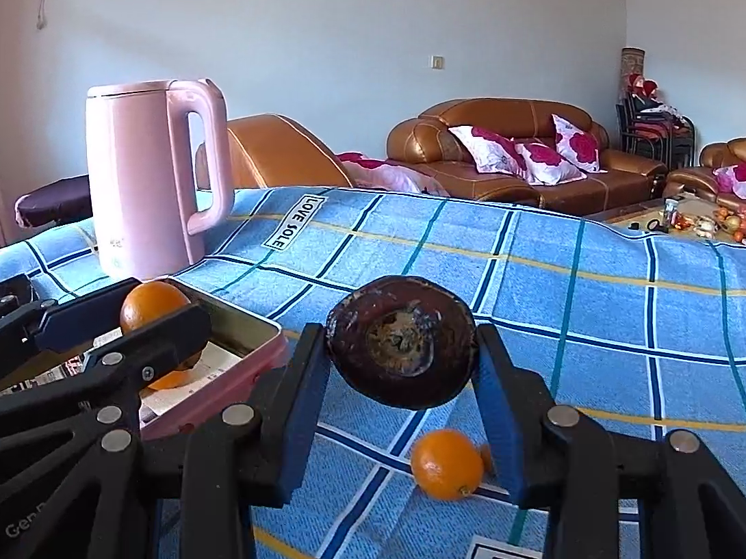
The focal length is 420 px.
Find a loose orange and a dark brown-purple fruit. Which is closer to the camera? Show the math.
Loose orange: pixel (447, 462), depth ~ 17.7 cm
Dark brown-purple fruit: pixel (399, 350), depth ~ 10.5 cm
Depths: 10.5 < 17.7
Closer to the camera: dark brown-purple fruit
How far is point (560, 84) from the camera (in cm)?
334.9
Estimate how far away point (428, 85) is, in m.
2.742
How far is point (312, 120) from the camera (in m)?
2.421
